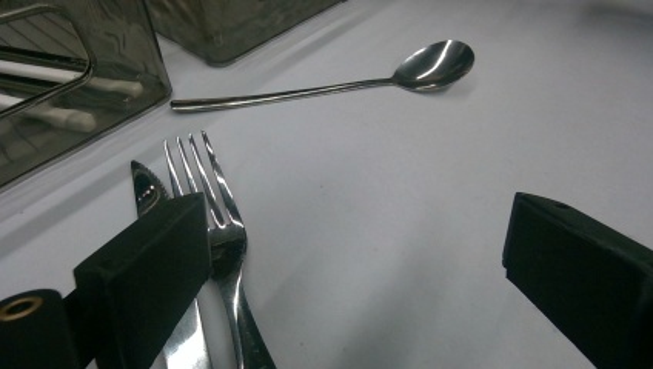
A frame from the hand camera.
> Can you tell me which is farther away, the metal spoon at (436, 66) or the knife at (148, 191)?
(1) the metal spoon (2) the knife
(1)
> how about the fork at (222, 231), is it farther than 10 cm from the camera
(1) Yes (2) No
(1)
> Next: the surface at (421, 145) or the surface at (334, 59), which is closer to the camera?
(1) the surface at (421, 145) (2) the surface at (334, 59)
(1)
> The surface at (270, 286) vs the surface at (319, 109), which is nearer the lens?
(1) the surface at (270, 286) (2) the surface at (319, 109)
(1)
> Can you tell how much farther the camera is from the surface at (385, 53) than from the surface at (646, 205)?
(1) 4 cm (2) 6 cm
(2)
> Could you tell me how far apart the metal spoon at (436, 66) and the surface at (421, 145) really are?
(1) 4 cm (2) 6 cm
(2)
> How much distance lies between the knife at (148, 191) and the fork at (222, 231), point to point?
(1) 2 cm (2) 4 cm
(2)
